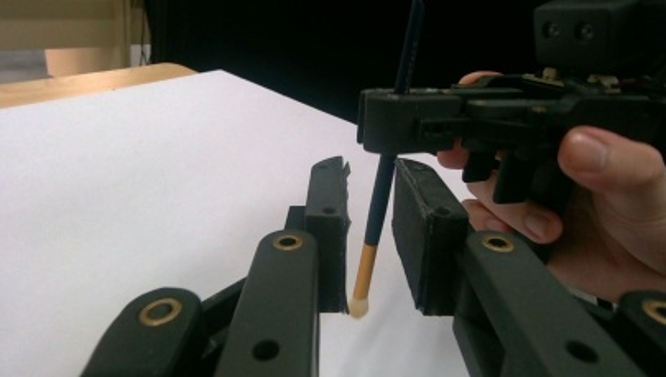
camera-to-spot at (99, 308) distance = 197 mm.
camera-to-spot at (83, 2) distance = 1440 mm.
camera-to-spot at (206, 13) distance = 1184 mm.
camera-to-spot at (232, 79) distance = 560 mm.
